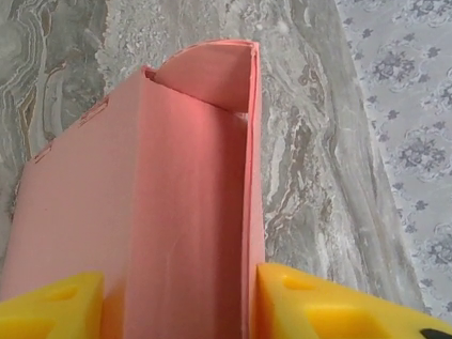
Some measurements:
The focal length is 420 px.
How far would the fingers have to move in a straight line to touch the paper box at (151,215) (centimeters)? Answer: It's 1.7 centimeters.
